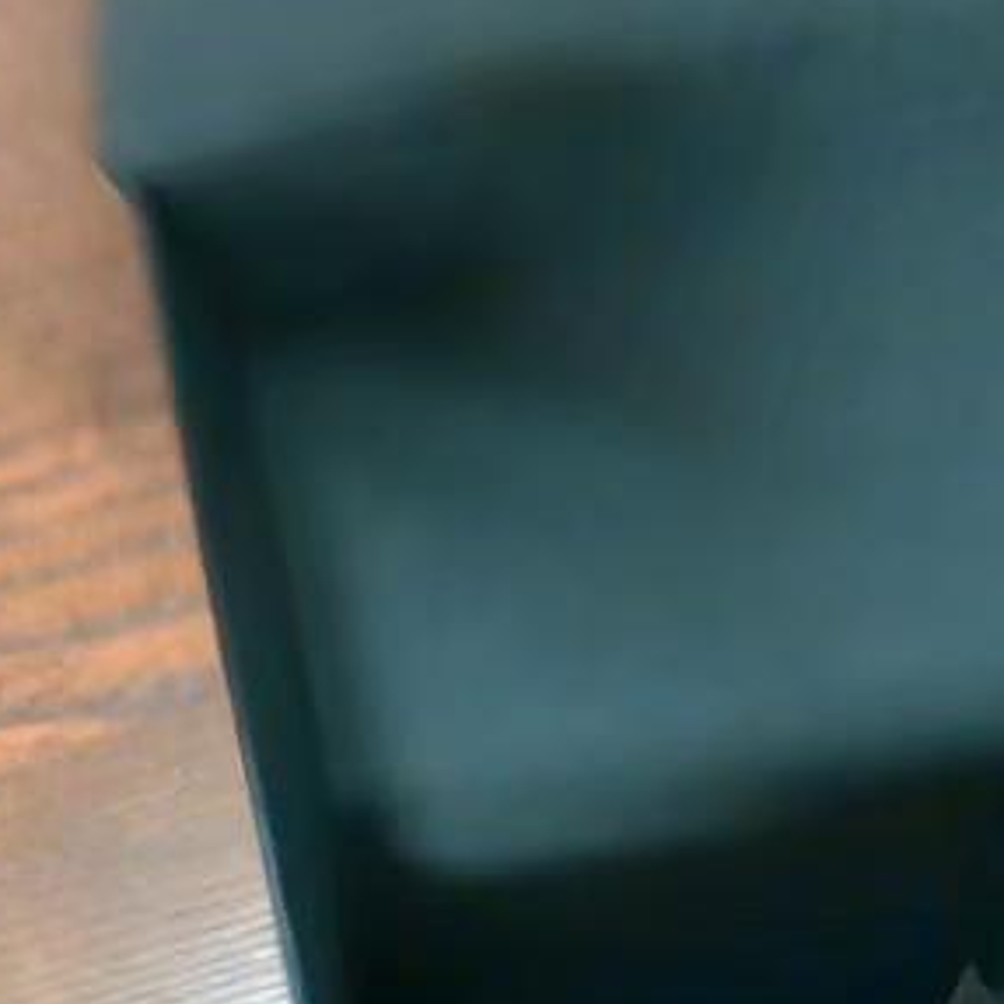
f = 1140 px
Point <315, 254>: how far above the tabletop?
1.7 cm
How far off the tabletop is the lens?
25.8 cm
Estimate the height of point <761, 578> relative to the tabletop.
0.0 cm
